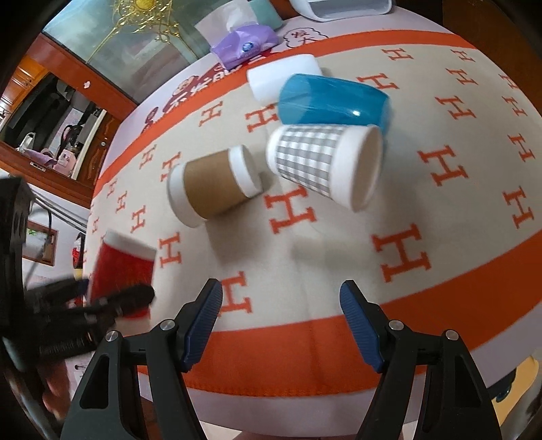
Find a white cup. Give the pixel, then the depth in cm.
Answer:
(280, 76), 21.2 cm

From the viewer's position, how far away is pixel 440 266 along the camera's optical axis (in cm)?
14.4

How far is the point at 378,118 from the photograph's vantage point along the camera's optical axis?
15.2 centimetres

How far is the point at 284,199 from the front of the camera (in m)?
0.216

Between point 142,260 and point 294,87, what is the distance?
0.217 metres

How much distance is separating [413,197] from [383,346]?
0.155 metres

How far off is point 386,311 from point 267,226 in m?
0.142

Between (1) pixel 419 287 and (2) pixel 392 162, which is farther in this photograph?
(2) pixel 392 162

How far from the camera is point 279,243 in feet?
0.673

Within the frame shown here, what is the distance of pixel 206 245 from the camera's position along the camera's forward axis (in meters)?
0.238

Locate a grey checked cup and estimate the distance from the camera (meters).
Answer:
(322, 166), 0.144 meters

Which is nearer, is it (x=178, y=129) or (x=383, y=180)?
(x=383, y=180)

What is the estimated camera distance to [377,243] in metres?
0.172

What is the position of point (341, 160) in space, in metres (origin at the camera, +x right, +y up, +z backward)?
(0.042, 0.050, -0.132)

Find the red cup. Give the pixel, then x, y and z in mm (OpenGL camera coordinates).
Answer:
(122,267), at (-127, -28, -130)

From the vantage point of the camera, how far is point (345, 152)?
0.130m

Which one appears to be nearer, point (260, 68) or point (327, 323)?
point (327, 323)

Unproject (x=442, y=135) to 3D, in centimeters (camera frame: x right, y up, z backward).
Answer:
(18.8, 11.2, -16.6)

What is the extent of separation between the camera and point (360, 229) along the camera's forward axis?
0.180m

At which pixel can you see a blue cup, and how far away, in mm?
(332,98), 164 mm

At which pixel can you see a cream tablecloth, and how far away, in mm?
(338, 244), 184 mm

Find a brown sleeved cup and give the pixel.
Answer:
[213,184]

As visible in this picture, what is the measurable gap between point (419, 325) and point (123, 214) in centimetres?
51.1
